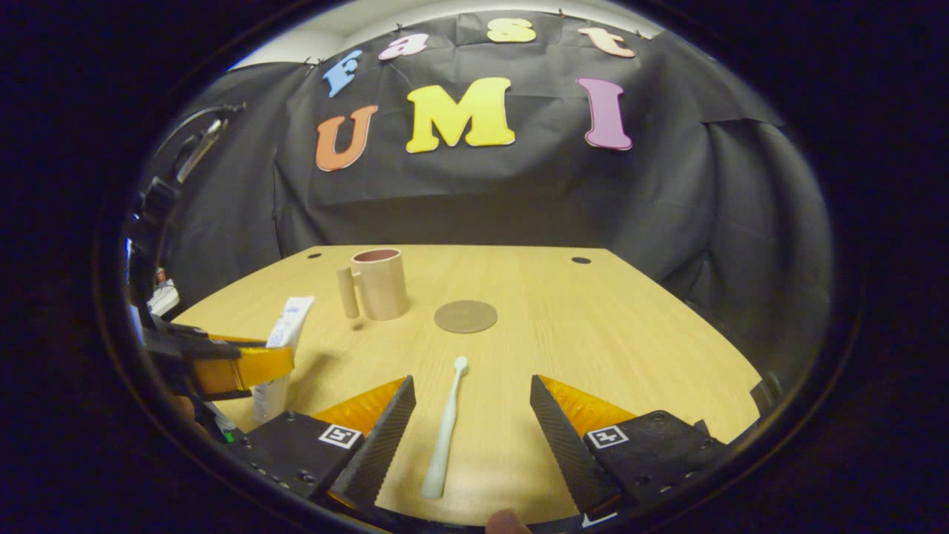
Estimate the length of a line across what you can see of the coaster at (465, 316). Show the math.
True size ≈ 8.8 cm
Edge pixels: (434, 316), (497, 316)
Size in pixels = 497 - 434 = 63 px
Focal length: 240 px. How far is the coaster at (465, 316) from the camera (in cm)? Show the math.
Depth = focal length * true size / size in pixels = 240 * 8.8 / 63 = 33.5 cm
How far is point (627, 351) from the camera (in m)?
0.226
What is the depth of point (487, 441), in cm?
14.0
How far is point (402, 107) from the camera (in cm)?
58.5
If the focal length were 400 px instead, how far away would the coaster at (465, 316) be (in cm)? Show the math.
Depth = focal length * true size / size in pixels = 400 * 8.8 / 63 = 55.9 cm
